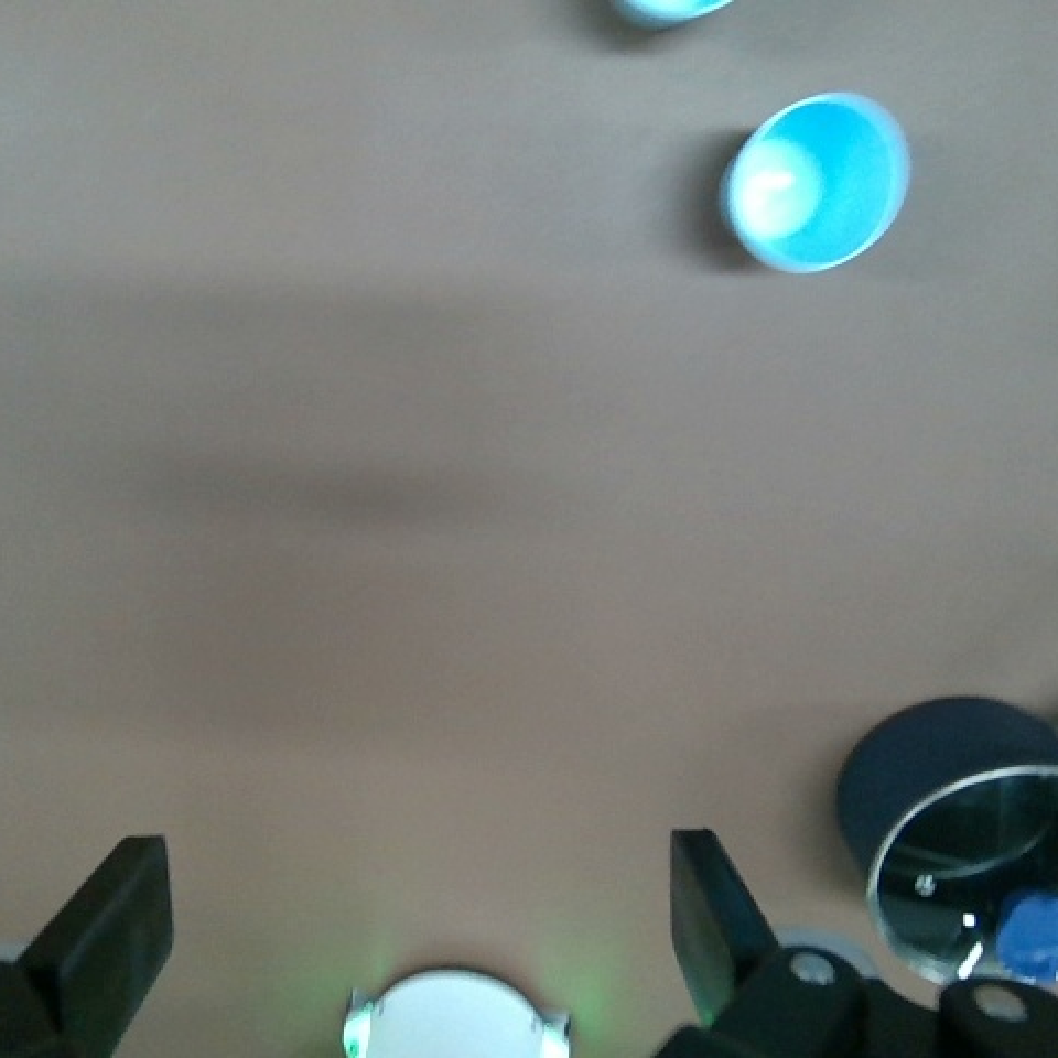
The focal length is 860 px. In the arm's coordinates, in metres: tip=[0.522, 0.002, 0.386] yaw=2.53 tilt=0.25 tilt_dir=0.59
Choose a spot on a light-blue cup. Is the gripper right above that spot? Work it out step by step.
Light-blue cup: at (814, 186)
Spot straight below the gripper: (514, 410)
Error right in the picture ≈ 0.165 m
Error up in the picture ≈ 0.129 m
Picture right, in the arm's axes = (cos(yaw), sin(yaw)) = (cos(2.53), sin(2.53)) = (-0.819, 0.574)
Picture up, in the arm's axes = (-sin(yaw), cos(yaw)) = (-0.574, -0.819)
Move = error right × picture right + error up × picture up = 0.165 × (-0.819, 0.574) + 0.129 × (-0.574, -0.819) = (-0.209, -0.011) m
Goal = tip + move = (0.522, 0.002) + (-0.209, -0.011) = (0.313, -0.009) m
Length of the move = √((-0.209)² + (-0.011)²) = 0.209 m
Lined up (within 0.02 m)? 0.209 ≥ 0.02, so no
